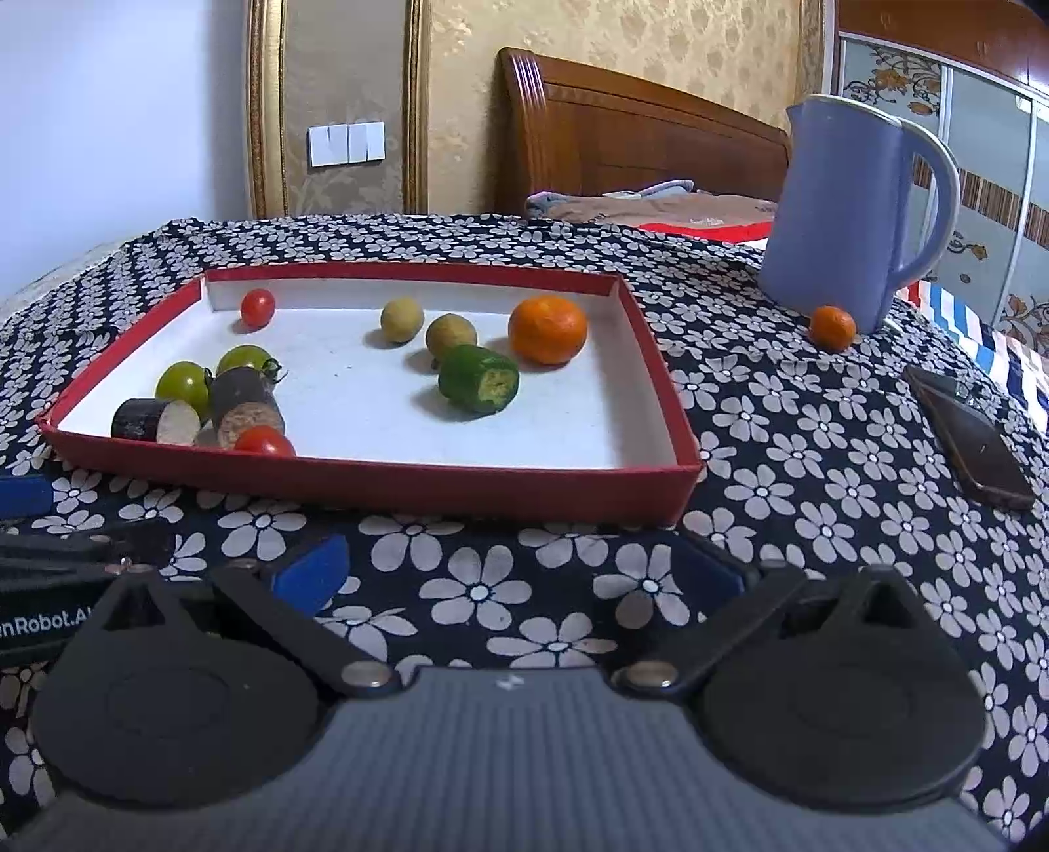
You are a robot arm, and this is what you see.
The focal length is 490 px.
Question: Hey, how wide's the small orange at (548, 326)? A rough figure will do.
Answer: 44 mm.

Question: How far does the camera sit from the small orange at (548, 326)? A rough figure will do.
Answer: 263 mm.

Question: Out of the red tray and the wooden headboard, which one is the farther away?
Answer: The wooden headboard.

